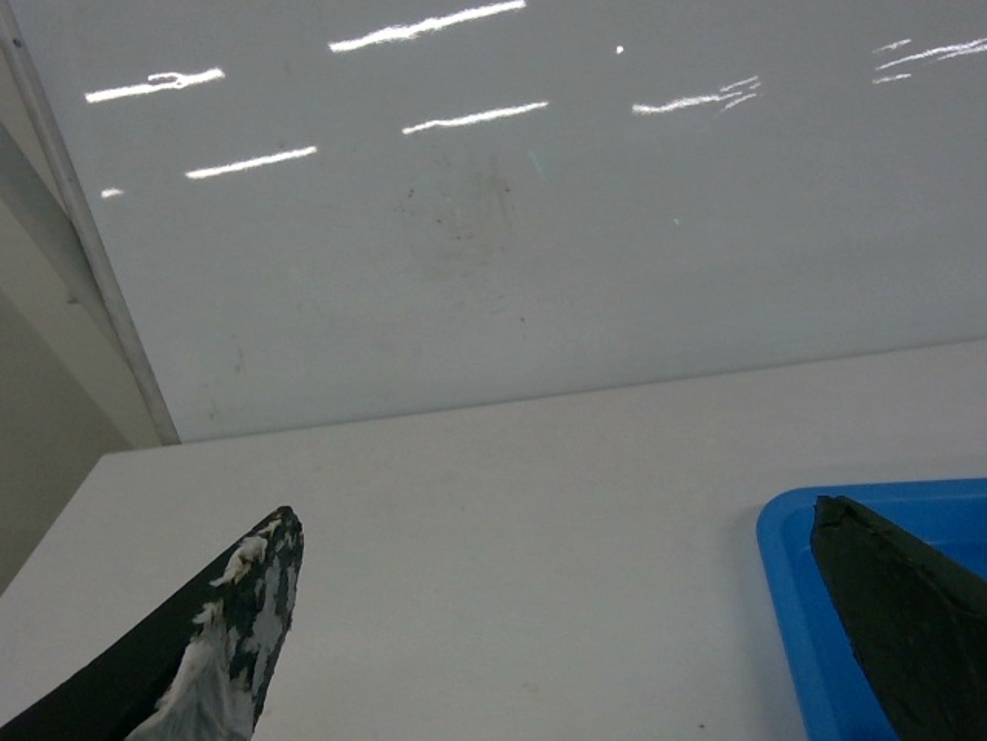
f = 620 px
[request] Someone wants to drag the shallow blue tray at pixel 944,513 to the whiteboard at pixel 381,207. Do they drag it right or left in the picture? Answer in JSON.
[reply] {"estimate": "left"}
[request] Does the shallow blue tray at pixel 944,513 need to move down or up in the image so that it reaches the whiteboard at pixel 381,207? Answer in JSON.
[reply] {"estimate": "up"}
